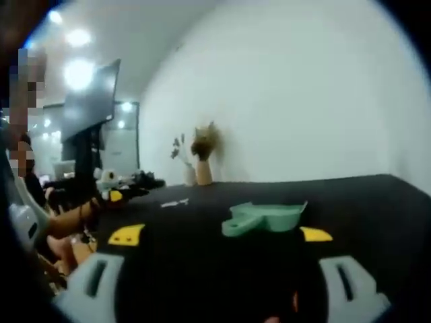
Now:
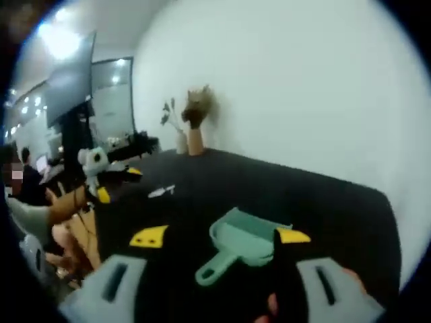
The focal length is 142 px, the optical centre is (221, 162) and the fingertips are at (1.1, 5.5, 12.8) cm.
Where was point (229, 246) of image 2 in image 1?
[251, 213]
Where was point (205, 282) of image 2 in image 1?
[231, 232]
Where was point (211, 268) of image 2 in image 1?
[234, 223]
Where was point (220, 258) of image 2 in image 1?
[244, 218]
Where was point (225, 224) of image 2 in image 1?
[243, 207]
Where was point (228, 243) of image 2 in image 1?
[250, 212]
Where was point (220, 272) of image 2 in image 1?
[245, 226]
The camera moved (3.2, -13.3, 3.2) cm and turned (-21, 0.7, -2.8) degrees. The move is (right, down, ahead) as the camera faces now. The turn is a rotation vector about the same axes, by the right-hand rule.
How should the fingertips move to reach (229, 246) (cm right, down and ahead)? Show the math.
Match in image 1: (251, 213)
Lens distortion: too large to triangulate
Depth by eye ≈ 20.0 cm
Right of the camera ≈ 1.3 cm
Down from the camera ≈ 13.6 cm
From the fingertips = (right, down, depth) - fingertips = (1.3, 13.6, 20.0) - (1.1, 5.5, 12.8) = (0.2, 8.1, 7.2) cm
Is that point where the fingertips would close? no
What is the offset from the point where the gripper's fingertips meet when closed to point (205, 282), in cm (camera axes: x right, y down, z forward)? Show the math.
Match in image 1: (231, 232)
Lens distortion: too large to triangulate
Depth by eye ≈ 13.4 cm
Right of the camera ≈ -2.0 cm
Down from the camera ≈ 15.6 cm
From the fingertips = (right, down, depth) - fingertips = (-2.0, 15.6, 13.4) - (1.1, 5.5, 12.8) = (-3.1, 10.1, 0.6) cm
Is that point where the fingertips would close? no
